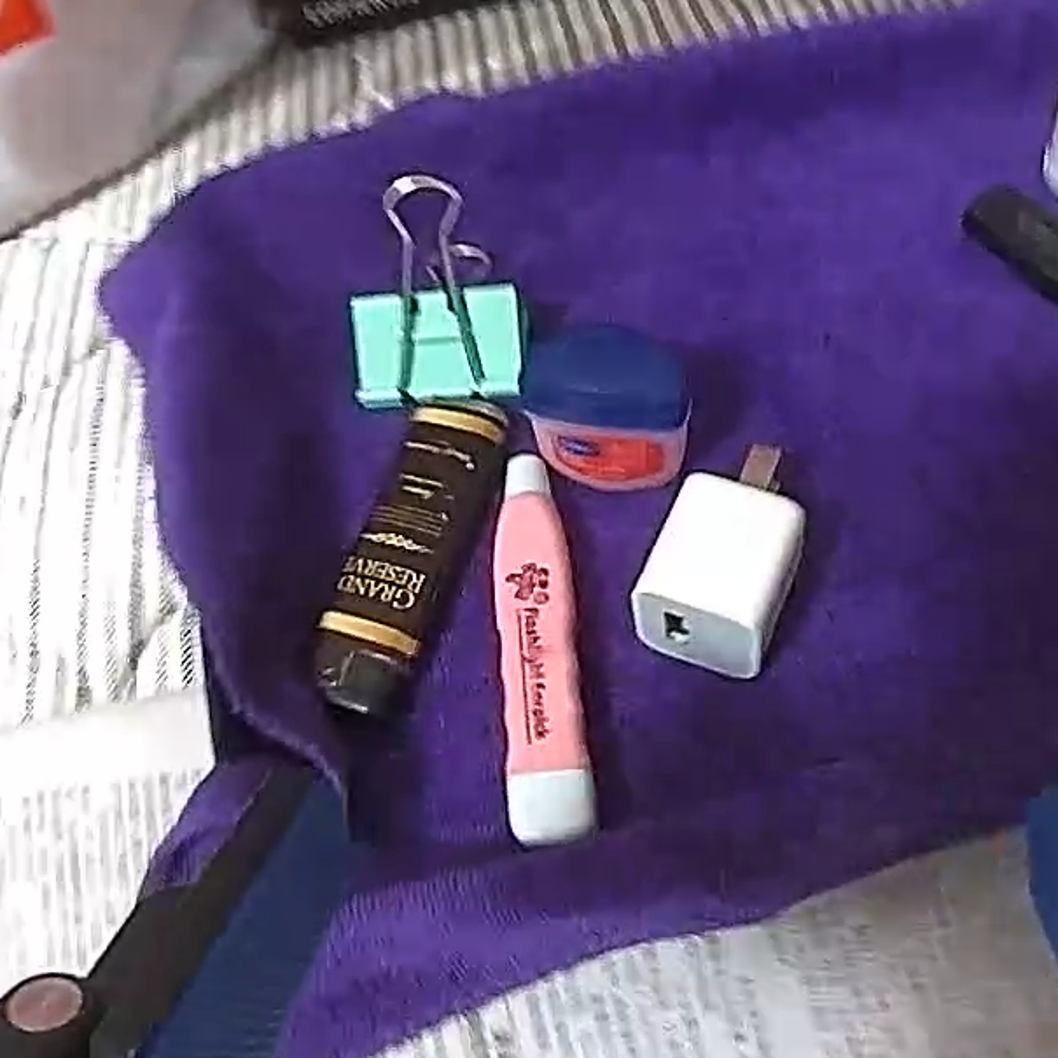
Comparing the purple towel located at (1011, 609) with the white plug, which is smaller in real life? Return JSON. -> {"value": "white plug"}
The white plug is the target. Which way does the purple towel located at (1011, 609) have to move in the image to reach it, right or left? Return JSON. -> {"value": "left"}
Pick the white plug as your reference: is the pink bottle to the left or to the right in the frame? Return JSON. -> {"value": "left"}
